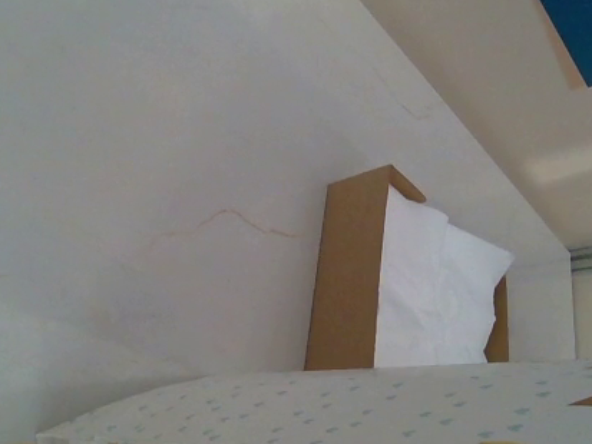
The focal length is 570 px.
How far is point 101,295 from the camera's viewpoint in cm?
28.1

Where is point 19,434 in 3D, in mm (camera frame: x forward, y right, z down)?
(234, -123, 94)

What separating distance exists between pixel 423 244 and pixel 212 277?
0.191m

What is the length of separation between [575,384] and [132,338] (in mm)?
213

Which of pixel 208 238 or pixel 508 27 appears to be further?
pixel 508 27

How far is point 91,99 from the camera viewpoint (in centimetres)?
30.4

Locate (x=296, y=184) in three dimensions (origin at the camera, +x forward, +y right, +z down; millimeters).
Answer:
(425, -1, -28)

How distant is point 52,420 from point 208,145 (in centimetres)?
19.2

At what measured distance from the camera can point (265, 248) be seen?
38.5 centimetres

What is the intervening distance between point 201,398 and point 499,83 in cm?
56.9

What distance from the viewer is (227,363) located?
0.335m

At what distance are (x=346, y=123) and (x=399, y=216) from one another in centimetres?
10.8

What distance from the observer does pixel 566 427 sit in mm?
123

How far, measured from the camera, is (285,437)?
15.6cm

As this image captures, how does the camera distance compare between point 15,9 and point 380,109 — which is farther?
point 380,109

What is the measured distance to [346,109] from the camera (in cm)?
50.1

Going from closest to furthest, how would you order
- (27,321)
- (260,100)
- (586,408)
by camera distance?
(586,408)
(27,321)
(260,100)

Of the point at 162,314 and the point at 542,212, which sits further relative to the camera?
the point at 542,212

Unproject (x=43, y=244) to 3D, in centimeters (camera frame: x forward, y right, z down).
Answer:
(26.4, -12.2, 1.1)

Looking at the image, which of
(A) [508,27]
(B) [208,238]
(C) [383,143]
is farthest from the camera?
(A) [508,27]

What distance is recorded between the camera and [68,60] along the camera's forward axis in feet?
0.978

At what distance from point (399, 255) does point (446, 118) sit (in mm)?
289

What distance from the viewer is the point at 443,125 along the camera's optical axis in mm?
652
